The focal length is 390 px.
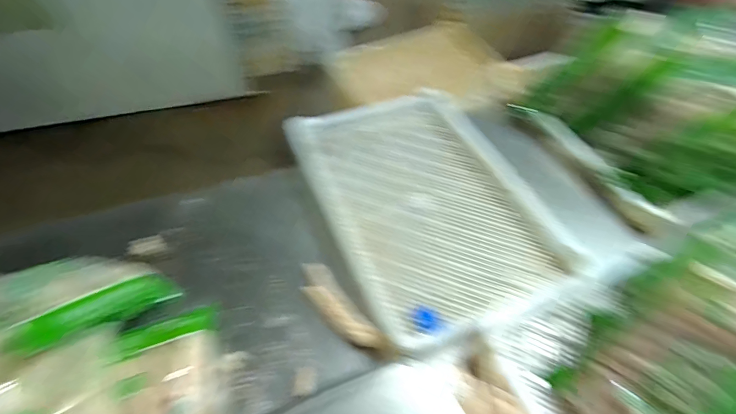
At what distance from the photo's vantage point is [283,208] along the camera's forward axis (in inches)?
33.57

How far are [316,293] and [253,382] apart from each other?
0.556 ft

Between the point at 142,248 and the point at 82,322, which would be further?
the point at 142,248

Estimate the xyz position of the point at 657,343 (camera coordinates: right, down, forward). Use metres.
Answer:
(0.393, 0.185, 0.530)

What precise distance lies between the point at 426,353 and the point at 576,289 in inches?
11.92

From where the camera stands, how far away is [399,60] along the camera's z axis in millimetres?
1485

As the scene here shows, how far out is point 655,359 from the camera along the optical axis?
1.714ft

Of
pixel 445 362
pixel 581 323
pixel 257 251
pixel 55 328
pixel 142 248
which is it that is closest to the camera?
pixel 55 328

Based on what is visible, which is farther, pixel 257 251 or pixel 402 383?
pixel 257 251

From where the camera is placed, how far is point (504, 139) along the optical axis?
3.118 feet

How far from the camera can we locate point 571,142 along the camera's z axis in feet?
2.974

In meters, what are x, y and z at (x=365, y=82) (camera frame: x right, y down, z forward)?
(-0.009, -0.466, 1.462)

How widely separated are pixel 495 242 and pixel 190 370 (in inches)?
23.72

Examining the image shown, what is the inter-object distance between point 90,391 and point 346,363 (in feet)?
1.104

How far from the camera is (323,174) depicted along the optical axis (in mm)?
834

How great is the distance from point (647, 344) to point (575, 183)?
1.255ft

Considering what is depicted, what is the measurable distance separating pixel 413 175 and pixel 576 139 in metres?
0.391

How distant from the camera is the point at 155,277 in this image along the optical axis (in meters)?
0.659

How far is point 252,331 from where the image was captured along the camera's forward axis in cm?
66.6

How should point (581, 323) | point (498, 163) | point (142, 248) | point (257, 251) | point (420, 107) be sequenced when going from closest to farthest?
point (581, 323), point (142, 248), point (257, 251), point (498, 163), point (420, 107)

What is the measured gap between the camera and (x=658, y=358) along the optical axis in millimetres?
521

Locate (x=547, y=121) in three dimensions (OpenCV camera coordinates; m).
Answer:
(0.442, -0.211, 0.960)

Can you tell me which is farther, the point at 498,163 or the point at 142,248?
the point at 498,163
